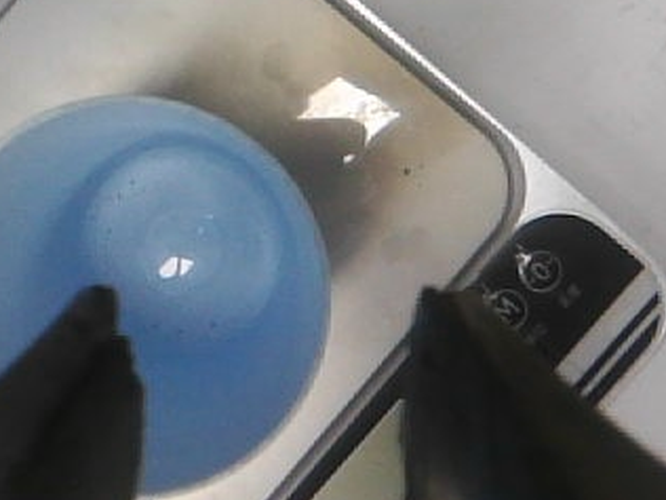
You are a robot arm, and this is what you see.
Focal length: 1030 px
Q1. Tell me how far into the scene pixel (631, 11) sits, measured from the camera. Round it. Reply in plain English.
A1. Pixel (631, 11) appears at a camera distance of 30cm.

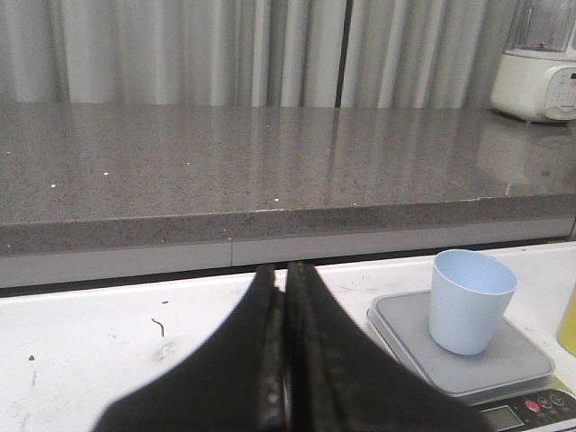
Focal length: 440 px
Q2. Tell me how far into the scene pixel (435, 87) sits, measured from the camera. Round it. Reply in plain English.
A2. Pixel (435, 87) appears at a camera distance of 133cm.

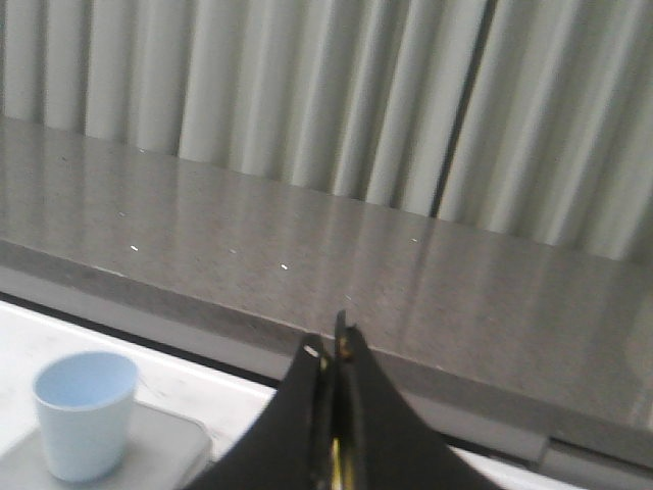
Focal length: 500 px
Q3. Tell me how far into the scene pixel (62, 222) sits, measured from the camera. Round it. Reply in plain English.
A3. Pixel (62, 222) appears at a camera distance of 76cm.

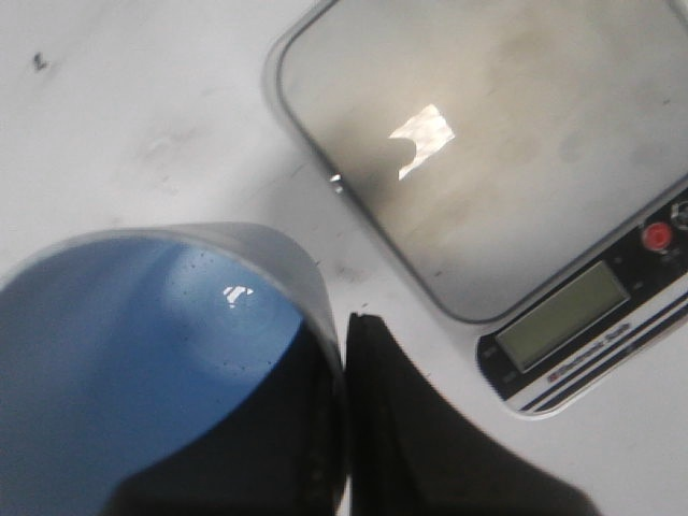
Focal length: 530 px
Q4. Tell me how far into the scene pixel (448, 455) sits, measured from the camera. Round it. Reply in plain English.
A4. Pixel (448, 455) appears at a camera distance of 7cm.

